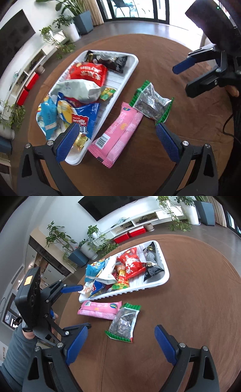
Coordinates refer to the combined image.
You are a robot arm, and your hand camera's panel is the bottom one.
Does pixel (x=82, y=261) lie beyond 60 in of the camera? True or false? True.
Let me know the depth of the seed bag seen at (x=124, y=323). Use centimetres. 18.5 cm.
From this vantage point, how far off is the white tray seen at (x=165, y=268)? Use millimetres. The white tray seen at (x=165, y=268) sits about 173 mm away.
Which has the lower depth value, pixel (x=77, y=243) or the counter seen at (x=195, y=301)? The counter seen at (x=195, y=301) is nearer the lens.
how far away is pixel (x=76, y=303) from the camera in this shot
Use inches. It's about 15.8 in away.
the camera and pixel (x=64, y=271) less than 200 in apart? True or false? True.
